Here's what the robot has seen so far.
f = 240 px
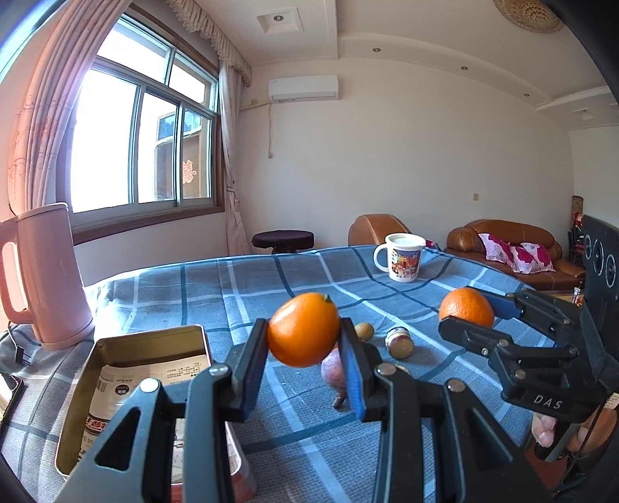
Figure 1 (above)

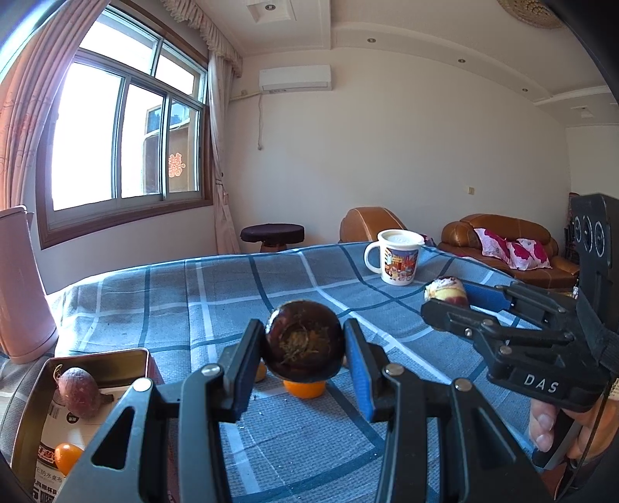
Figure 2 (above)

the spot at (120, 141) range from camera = 99.1 cm
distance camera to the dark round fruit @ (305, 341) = 10.5 cm
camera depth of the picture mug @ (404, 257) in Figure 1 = 50.1 cm
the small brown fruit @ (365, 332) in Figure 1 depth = 30.1 cm
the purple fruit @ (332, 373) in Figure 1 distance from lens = 20.0 cm
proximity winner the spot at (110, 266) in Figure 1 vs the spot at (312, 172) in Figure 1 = the spot at (110, 266) in Figure 1
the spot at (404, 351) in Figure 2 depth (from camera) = 25.1 cm
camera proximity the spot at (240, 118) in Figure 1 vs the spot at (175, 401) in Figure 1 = the spot at (175, 401) in Figure 1
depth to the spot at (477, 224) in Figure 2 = 206.9 cm
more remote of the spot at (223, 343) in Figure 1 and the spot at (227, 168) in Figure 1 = the spot at (227, 168) in Figure 1
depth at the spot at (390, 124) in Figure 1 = 219.5 cm
